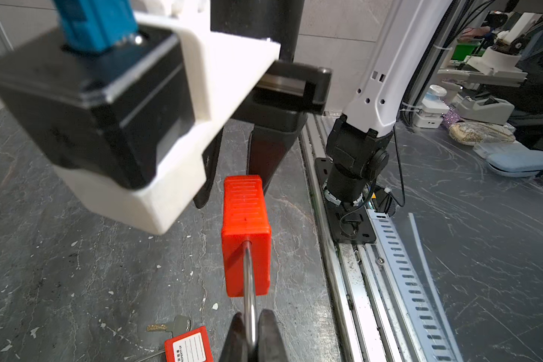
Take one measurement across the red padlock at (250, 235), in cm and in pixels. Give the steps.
Real span: about 2.0 cm
Endpoints: (221, 237), (271, 235)
Apparent span = sqrt((271 - 221)^2 + (237 - 235)^2) = 50 px
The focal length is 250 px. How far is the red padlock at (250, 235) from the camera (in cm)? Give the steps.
Depth = focal length * real span / apparent span = 250 * 2.0 / 50 = 10.0 cm
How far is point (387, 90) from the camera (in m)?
0.31
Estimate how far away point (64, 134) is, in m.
0.05
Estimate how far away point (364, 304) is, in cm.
33.8
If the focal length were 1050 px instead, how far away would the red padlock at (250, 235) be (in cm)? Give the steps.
Depth = focal length * real span / apparent span = 1050 * 2.0 / 50 = 42.0 cm
